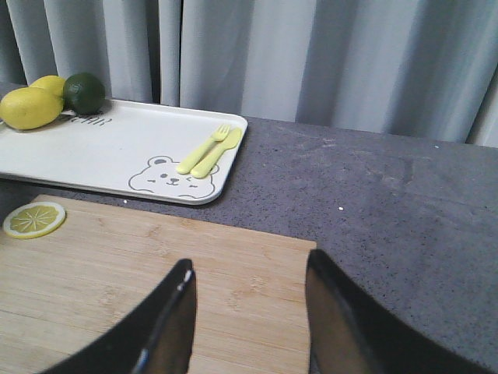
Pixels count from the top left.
How far is it, along the gripper's heading, from the fingertips to the wooden board at pixel x=71, y=280?
A: 3.9 inches
B: 7.6 inches
C: 1.0 inches
D: 2.0 inches
=> B
On which side, left or right, of the fingers is the wooden board at pixel x=71, y=280?
A: right
B: left
=> B
